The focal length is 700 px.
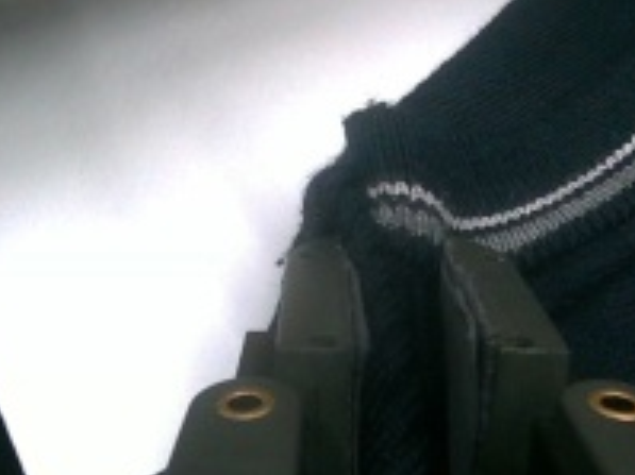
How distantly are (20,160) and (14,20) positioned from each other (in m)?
0.048

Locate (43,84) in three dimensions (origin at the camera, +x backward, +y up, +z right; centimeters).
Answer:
(-15.6, 3.3, -6.0)

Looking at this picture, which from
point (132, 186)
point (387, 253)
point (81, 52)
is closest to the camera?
point (387, 253)

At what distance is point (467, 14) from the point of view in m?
0.170

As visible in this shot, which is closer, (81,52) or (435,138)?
(435,138)

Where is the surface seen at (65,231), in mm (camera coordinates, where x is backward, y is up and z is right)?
(-131, 1, -47)

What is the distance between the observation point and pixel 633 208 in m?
0.098

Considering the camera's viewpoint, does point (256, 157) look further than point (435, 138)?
Yes

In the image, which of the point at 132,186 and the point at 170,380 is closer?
the point at 170,380

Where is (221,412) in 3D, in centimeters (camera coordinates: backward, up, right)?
(-6.9, -1.8, -1.0)

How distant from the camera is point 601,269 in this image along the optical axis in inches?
3.82

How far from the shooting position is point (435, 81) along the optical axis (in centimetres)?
13.3

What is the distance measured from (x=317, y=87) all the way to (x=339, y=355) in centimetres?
9.1

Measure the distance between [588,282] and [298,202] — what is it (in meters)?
0.059

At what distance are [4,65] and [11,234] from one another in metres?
0.050

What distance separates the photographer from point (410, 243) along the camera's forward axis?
98 millimetres

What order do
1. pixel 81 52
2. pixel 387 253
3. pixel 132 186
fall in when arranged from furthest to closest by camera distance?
pixel 81 52
pixel 132 186
pixel 387 253

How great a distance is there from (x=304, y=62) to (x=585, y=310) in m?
0.091

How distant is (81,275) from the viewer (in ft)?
0.409

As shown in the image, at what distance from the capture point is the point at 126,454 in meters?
0.106

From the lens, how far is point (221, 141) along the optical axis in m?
0.146

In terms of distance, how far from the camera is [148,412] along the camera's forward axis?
0.361 feet

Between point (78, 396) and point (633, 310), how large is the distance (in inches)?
3.39
